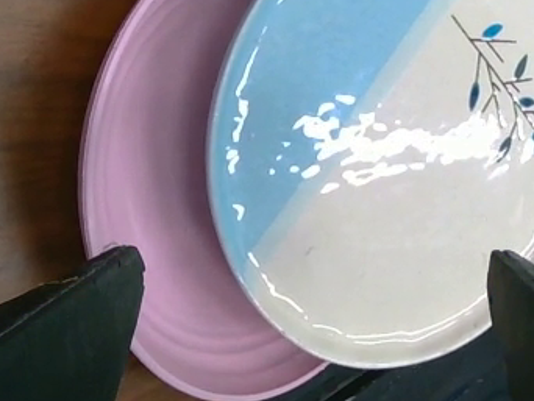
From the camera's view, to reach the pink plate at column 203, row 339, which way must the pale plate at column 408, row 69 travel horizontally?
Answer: Left.
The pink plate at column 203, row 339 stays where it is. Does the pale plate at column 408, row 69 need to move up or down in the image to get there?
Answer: Down.
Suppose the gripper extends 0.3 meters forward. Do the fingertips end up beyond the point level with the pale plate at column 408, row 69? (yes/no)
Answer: Yes.
